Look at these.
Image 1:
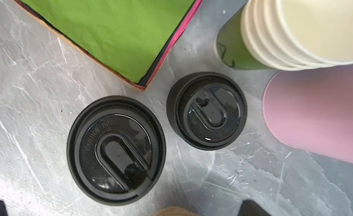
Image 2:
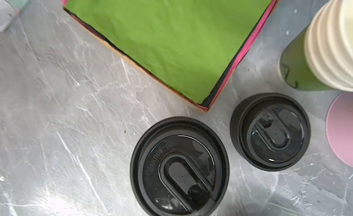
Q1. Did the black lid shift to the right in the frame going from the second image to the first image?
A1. no

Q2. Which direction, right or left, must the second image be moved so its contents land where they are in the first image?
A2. left

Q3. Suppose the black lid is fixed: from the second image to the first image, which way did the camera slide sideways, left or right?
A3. right

